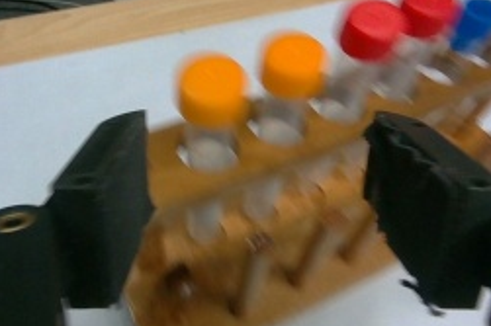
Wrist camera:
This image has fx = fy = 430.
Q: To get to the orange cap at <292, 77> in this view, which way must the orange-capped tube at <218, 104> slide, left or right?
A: right
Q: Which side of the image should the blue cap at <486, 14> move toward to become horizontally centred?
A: left
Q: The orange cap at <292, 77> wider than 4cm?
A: no
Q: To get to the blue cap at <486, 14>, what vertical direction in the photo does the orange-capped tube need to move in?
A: up
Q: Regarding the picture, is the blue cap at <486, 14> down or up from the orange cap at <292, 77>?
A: up
